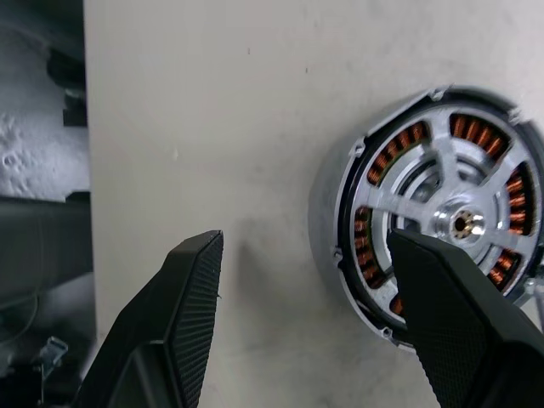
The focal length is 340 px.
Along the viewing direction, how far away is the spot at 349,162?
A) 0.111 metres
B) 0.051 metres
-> A
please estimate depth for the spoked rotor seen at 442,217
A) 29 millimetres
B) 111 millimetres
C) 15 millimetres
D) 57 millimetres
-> B
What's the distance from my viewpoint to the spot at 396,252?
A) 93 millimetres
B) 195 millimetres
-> A
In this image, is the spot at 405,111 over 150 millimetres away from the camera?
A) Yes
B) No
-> B
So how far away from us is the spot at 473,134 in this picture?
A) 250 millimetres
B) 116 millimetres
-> B
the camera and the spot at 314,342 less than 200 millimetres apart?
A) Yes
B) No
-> A
